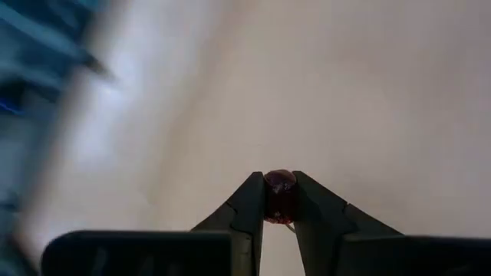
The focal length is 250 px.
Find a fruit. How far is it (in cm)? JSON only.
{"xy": [280, 194], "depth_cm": 9.0}
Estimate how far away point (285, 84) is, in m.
0.21
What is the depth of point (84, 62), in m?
0.33
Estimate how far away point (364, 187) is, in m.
0.17
